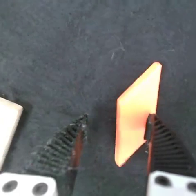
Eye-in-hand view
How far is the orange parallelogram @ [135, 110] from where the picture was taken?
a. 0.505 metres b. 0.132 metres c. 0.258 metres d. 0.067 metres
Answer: b.
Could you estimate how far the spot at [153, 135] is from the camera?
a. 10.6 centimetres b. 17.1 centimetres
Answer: a.
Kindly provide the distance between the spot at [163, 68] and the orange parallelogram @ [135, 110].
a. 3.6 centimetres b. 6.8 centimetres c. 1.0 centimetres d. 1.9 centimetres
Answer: a.
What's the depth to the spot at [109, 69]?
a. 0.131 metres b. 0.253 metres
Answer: a.
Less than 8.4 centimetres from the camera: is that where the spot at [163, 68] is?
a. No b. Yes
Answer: a.
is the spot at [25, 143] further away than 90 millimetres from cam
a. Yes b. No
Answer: a.
